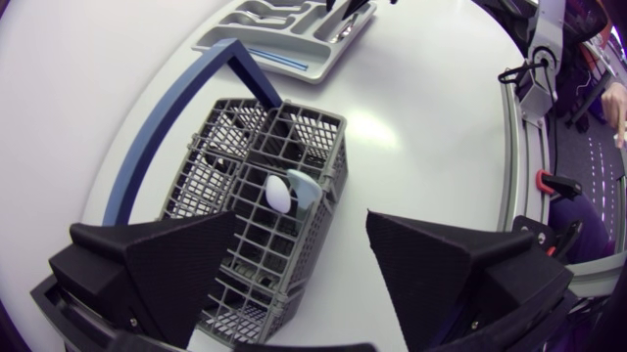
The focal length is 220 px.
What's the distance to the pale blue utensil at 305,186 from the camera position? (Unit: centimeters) 13.6 centimeters
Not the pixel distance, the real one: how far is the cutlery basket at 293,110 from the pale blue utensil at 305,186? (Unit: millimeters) 93 millimeters
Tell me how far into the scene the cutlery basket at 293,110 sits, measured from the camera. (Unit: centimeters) 20.5 centimeters
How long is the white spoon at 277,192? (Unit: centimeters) 2.8 centimeters
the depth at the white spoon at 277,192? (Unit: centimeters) 14.3 centimeters
